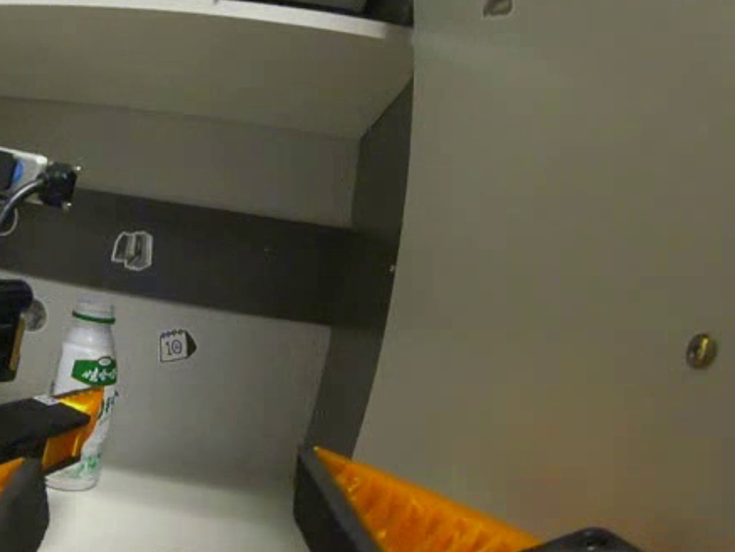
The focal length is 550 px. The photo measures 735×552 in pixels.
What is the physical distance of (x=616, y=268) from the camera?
0.448 ft

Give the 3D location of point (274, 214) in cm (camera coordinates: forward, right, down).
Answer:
(51.9, -9.0, -6.8)

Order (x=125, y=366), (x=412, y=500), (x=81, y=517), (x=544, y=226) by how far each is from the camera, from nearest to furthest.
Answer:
(x=412, y=500), (x=544, y=226), (x=81, y=517), (x=125, y=366)

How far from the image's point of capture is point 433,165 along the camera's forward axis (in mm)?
283

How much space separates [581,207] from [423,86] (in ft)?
0.599

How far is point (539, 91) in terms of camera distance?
7.07 inches

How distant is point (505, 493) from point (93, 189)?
1.592 ft

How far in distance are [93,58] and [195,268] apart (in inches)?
9.67

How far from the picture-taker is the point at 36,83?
42.3cm

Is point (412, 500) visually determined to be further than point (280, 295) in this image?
No

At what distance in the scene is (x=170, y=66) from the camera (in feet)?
1.265

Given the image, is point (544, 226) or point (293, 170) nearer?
point (544, 226)

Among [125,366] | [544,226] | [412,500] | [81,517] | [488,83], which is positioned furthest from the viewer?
[125,366]

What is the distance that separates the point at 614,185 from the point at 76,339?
403 millimetres

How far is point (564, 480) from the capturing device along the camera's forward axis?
5.33 inches

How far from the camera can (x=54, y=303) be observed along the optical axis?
18.46 inches

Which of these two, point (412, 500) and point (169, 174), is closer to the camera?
point (412, 500)

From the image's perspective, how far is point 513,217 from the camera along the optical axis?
196 millimetres

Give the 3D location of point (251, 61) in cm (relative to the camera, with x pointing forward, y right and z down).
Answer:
(37.4, -8.0, -18.5)

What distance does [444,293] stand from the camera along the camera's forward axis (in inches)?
9.71

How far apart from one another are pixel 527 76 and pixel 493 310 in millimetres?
97

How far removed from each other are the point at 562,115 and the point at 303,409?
1.431 ft

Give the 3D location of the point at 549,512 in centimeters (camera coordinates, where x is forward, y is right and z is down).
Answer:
(13.6, 5.9, 7.4)
